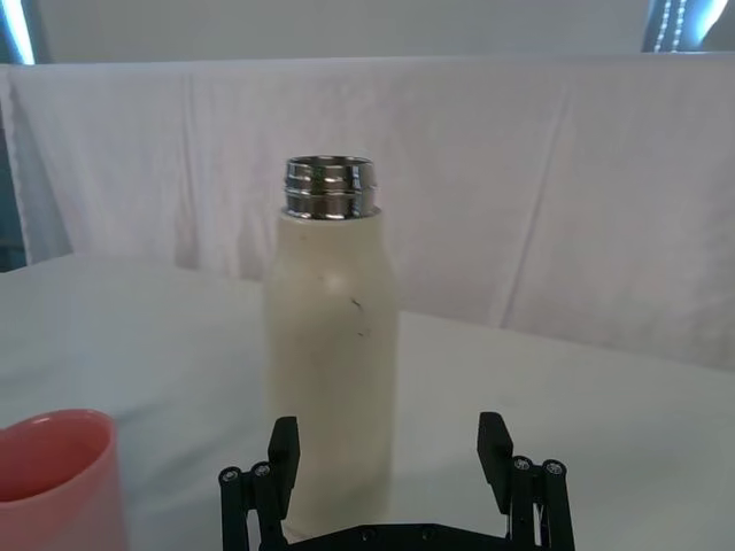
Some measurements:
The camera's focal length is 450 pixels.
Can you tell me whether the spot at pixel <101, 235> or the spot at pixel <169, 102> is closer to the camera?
the spot at pixel <169, 102>
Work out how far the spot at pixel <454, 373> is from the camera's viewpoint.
18.0 inches
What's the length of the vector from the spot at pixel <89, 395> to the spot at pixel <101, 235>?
22.1 inches
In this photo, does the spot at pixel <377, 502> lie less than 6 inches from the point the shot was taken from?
no
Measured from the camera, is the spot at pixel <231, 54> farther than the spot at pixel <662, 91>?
yes
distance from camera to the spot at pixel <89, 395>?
15.8 inches
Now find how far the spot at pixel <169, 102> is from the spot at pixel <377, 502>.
27.3 inches
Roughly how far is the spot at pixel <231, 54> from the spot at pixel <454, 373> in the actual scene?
30.6 inches
